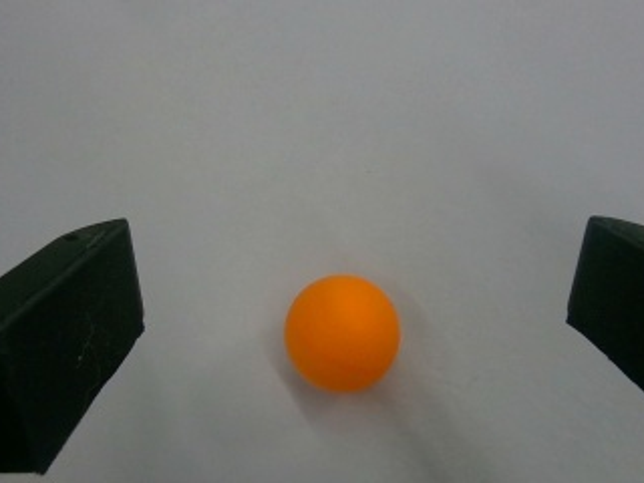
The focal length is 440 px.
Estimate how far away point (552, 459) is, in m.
0.149
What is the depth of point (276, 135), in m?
0.220
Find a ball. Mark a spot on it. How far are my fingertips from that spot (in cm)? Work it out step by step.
Where the fingertips would meet: pixel (357, 266), depth ≈ 11.2 cm
Ball: pixel (341, 333), depth ≈ 14.1 cm
Ahead = object depth − fingertip depth = 14.1 − 11.2 = 2.9 cm
Right of the fingertips ≈ -0.3 cm
Down from the fingertips ≈ 2.3 cm
Total distance = √(ahead² + right² + down²) = √(2.9² + (-0.3)² + 2.3²) = 3.7 cm
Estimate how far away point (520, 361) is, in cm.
16.5
